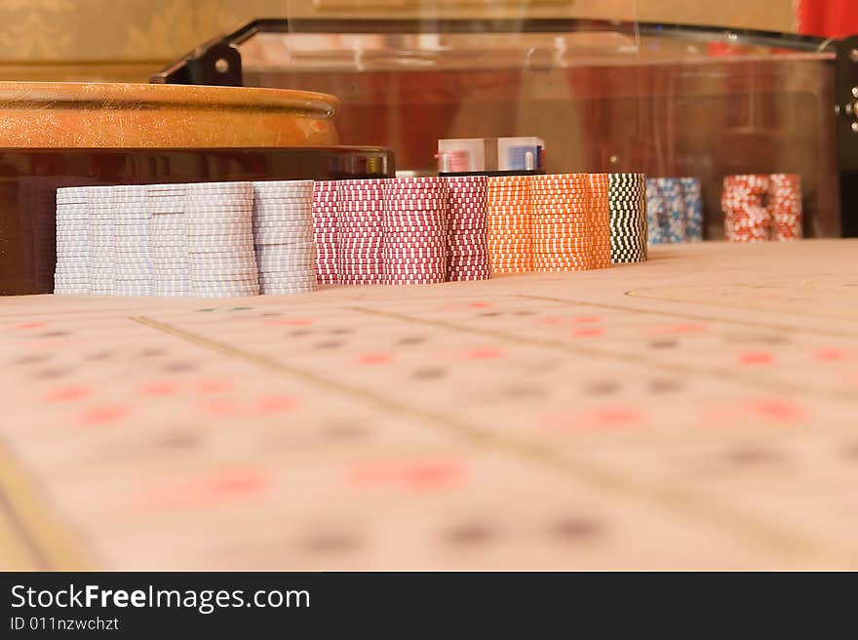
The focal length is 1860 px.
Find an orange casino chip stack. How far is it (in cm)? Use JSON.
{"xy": [562, 222], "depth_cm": 124.9}
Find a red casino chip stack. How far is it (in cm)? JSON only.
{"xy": [467, 228], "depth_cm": 116.6}
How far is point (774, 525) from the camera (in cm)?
59.1
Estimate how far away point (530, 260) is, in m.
1.26
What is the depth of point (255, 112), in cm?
124.0
